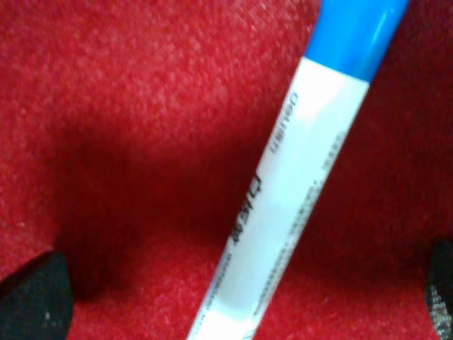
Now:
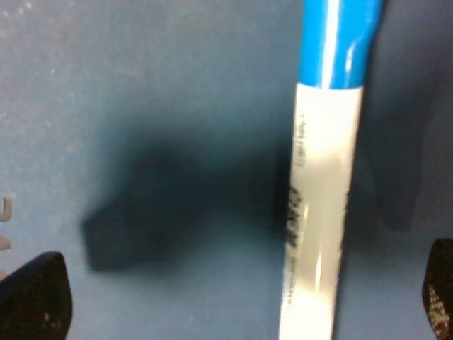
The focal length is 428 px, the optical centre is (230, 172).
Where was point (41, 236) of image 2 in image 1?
out of view
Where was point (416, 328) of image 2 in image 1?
out of view
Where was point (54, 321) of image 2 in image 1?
on the gripper
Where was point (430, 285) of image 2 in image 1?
on the gripper
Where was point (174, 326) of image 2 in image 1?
out of view
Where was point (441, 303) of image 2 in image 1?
on the gripper
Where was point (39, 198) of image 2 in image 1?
out of view
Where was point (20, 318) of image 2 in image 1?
on the gripper
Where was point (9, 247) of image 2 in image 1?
out of view
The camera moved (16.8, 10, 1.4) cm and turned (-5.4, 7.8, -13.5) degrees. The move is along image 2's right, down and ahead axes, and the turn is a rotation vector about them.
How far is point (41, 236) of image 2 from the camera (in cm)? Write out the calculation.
Same point in image 1: out of view, so can't triangulate
Depth by eye: about 12.8 cm
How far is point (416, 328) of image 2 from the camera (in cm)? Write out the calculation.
Same point in image 1: out of view, so can't triangulate
Depth by eye: about 14.5 cm
